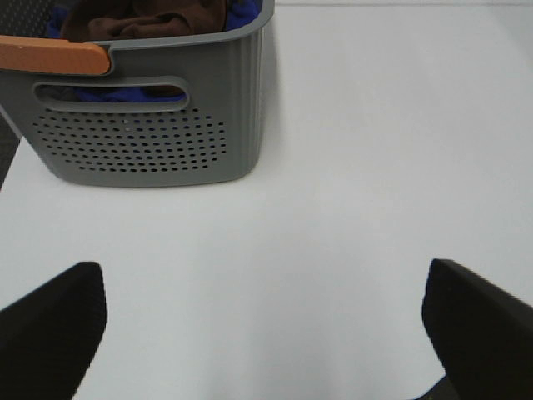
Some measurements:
TCP advance needed to reach the grey perforated basket at (142, 142):
10.7 in
the towel at (142, 20) offset from gripper (L/R):
left by 4.7 in
side shift to align with the orange handle at (50, 54):
left by 5.7 in
sideways alignment to the grey perforated basket at (142, 142):
left by 4.3 in
fingers to the towel at (142, 20) forward along the gripper's axis:
13.8 in
the orange handle at (50, 54) along-axis distance ahead of gripper:
7.9 in
